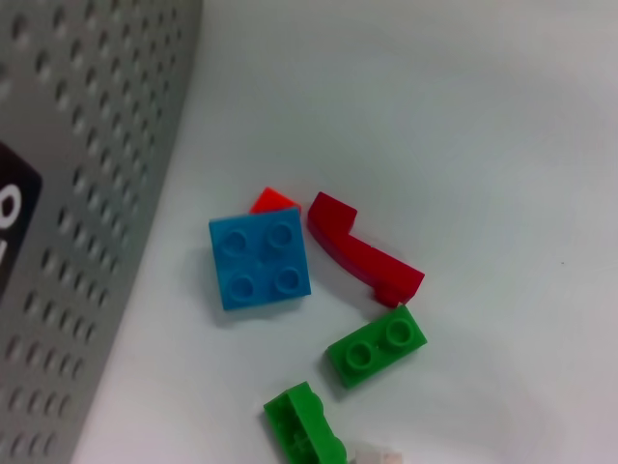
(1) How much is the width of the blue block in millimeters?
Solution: About 30mm across.
